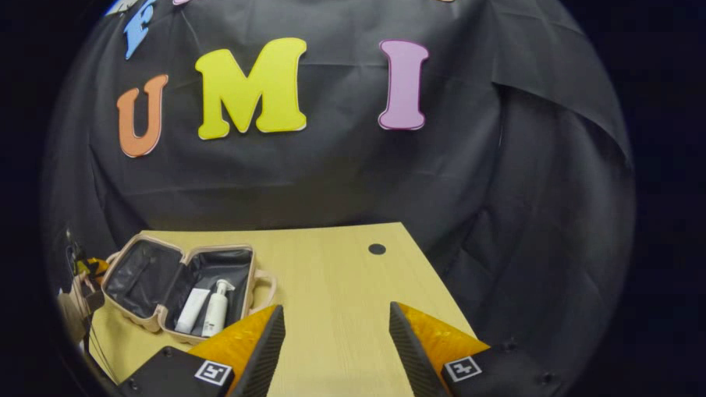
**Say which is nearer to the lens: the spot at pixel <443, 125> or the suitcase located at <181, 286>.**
the suitcase located at <181, 286>

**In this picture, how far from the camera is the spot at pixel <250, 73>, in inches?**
22 in

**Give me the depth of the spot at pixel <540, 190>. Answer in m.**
0.72 m

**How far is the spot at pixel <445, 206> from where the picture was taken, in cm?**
88 cm

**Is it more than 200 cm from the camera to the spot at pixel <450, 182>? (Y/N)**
N

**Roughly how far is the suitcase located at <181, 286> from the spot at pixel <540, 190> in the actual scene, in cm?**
120 cm

